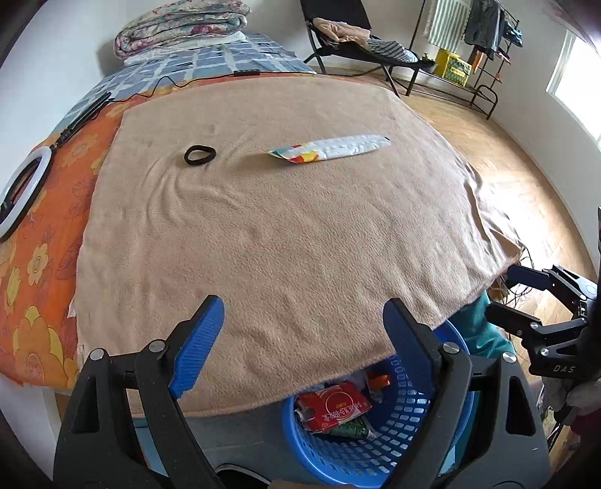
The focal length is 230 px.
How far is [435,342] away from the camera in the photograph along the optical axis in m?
0.073

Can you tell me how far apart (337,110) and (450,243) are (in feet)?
0.990

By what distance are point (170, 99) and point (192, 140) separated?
187 millimetres

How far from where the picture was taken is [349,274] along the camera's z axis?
208 mm

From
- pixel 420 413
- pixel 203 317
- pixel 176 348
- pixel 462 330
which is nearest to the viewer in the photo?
pixel 176 348

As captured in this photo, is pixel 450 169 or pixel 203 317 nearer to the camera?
pixel 203 317

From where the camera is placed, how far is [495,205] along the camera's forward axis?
1.068 ft

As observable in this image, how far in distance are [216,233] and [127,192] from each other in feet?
0.468

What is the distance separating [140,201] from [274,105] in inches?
10.84

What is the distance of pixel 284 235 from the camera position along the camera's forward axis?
0.217 metres

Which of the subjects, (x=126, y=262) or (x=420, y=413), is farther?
(x=420, y=413)

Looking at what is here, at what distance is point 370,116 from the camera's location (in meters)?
0.392

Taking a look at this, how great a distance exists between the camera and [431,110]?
136.6 cm

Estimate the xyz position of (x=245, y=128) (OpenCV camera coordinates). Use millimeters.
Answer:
(-82, -161, 308)

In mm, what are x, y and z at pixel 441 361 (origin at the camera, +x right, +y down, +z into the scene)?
(50, 45, 63)

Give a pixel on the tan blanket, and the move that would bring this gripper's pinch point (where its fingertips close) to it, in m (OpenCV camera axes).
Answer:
(286,241), offset (-0.014, -0.031, 0.085)

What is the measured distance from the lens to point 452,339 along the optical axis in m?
0.240

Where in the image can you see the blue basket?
[394, 436]

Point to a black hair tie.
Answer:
[200,154]

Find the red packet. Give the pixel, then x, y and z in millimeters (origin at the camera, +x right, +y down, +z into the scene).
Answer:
[332, 408], at (52, 284, 306)

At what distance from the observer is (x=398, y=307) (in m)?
0.099
